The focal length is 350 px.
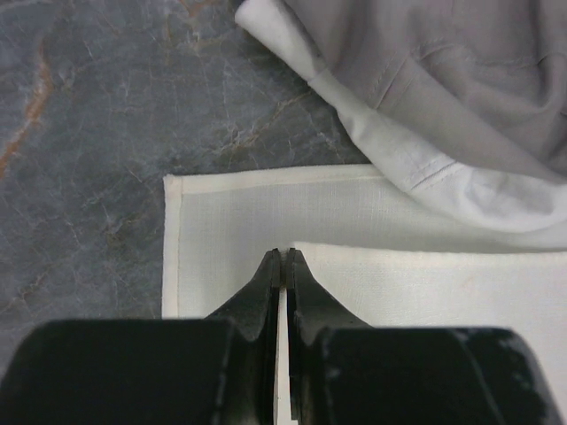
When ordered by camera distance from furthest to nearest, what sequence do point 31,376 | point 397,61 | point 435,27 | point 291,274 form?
1. point 435,27
2. point 397,61
3. point 291,274
4. point 31,376

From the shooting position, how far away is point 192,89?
0.187m

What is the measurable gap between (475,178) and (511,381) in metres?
0.172

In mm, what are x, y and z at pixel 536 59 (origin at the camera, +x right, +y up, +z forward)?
(123, 77, 171)

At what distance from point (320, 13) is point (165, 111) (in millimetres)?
93

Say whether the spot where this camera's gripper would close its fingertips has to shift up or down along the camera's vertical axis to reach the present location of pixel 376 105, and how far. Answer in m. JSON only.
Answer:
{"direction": "up", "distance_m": 0.065}

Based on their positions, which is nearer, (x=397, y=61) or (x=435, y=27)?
(x=397, y=61)

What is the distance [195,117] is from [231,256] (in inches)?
3.10

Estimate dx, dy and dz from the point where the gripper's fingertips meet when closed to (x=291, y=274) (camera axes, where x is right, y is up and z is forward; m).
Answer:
(0.003, -0.001, -0.038)

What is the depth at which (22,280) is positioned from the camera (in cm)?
18.3

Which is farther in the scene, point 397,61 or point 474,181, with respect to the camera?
point 474,181

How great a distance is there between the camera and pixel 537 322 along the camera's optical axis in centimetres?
21.0

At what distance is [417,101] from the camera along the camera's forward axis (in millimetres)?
147

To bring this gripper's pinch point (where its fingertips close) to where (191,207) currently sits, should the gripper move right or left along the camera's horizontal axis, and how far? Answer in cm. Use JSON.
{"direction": "left", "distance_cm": 5.1}

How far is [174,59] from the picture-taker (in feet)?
0.607

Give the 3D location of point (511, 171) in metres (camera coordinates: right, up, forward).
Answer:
(0.113, 0.022, 0.174)

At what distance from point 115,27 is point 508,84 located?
0.666 feet

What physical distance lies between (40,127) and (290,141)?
132 millimetres

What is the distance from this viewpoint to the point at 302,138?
19.6 centimetres

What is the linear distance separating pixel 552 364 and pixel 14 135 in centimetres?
33.4

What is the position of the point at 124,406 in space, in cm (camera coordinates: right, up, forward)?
(-1.4, -1.7, 2.9)

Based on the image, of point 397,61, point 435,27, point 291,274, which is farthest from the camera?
point 435,27

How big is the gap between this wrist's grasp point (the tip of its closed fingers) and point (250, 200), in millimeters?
55

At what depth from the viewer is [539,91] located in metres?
0.169

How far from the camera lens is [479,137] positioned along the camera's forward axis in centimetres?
15.7

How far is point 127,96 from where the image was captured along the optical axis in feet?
0.602

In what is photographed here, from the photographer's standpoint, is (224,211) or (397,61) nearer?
(397,61)
